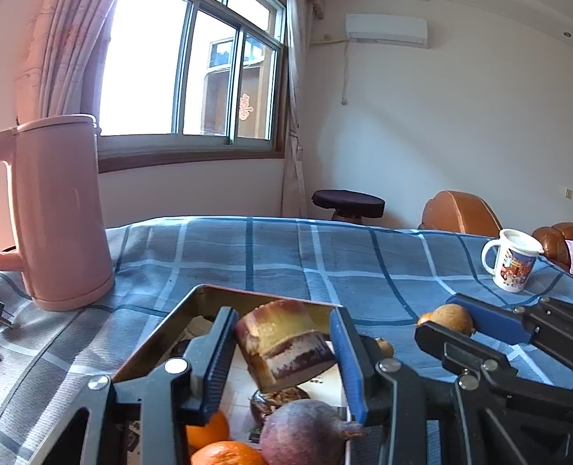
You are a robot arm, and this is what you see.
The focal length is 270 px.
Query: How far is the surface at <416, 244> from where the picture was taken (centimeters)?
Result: 44.2 centimeters.
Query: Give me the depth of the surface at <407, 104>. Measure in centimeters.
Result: 209.6 centimeters.
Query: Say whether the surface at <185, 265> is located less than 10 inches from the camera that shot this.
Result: Nope.
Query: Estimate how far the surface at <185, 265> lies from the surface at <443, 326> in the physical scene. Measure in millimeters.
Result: 325 millimeters.
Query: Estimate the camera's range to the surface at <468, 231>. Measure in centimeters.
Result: 112.0 centimeters.
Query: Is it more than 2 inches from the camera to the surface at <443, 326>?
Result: Yep.
